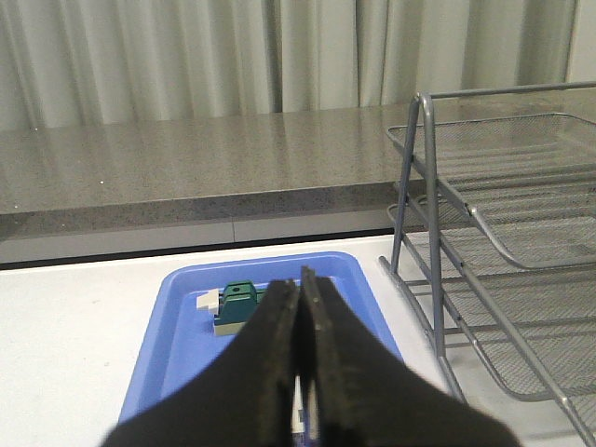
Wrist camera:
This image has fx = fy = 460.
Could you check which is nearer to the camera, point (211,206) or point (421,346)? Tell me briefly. Point (421,346) is the nearer one.
